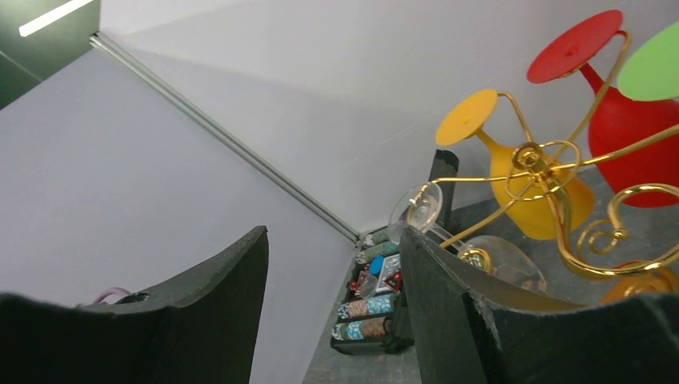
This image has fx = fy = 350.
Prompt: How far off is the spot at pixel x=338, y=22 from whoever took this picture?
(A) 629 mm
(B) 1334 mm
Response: (A) 629 mm

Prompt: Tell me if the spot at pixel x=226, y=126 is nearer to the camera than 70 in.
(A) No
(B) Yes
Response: (B) Yes

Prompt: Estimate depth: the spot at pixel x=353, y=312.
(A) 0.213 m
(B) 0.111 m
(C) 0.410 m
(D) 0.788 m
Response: (D) 0.788 m

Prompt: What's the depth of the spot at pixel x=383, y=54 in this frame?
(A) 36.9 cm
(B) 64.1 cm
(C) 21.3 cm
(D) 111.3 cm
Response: (B) 64.1 cm

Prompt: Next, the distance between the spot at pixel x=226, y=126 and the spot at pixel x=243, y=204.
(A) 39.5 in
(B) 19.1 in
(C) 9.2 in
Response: (C) 9.2 in

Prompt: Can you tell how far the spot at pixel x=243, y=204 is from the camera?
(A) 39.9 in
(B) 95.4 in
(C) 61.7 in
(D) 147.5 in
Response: (A) 39.9 in

